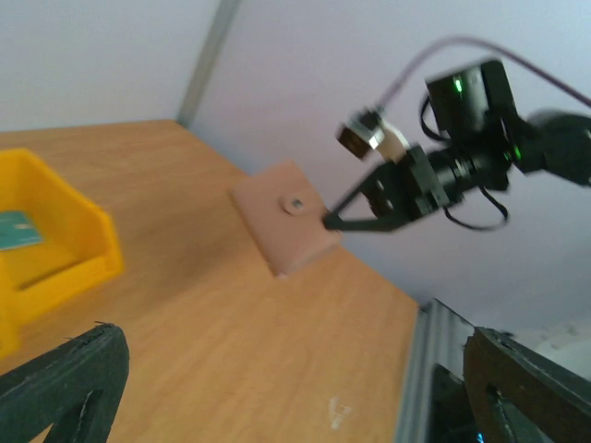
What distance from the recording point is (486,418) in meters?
0.082

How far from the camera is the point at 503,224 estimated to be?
26.15 inches

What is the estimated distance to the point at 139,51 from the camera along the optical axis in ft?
2.178

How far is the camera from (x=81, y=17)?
0.536 meters

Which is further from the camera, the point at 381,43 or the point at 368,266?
the point at 368,266

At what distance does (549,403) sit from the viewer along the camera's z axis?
0.206 feet

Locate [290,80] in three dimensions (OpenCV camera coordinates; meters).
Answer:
(-0.005, -0.293, 0.765)

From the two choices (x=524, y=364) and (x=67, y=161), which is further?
(x=67, y=161)

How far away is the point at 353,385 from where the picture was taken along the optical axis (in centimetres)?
48.8

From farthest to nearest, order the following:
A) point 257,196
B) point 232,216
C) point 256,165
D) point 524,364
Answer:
point 256,165 > point 232,216 > point 257,196 > point 524,364

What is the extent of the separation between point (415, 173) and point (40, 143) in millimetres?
564

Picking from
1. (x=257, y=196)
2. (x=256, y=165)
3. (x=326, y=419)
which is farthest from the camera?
(x=256, y=165)

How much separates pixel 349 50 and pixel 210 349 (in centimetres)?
59.5

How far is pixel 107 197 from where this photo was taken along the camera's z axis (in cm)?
53.9

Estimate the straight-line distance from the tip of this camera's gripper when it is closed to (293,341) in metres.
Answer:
0.423

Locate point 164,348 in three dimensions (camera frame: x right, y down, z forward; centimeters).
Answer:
(-14.1, 14.3, 39.6)

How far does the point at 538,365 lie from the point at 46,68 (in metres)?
0.680

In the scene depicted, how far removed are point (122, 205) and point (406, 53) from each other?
562 mm

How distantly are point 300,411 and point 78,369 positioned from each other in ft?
1.304

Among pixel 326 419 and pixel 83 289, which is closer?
pixel 83 289

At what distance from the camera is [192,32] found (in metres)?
0.747

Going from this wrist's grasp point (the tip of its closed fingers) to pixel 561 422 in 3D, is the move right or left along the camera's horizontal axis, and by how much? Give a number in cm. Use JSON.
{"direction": "right", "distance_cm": 4.5}

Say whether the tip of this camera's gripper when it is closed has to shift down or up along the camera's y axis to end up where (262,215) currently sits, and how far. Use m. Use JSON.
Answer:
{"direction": "up", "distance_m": 0.037}

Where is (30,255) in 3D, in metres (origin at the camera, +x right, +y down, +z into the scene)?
(-0.295, 0.041, 0.402)

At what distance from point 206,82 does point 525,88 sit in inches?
25.51

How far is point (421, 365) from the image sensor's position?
23.33 inches

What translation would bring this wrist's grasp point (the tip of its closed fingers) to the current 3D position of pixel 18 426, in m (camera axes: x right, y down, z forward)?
(-0.046, 0.000, -0.036)
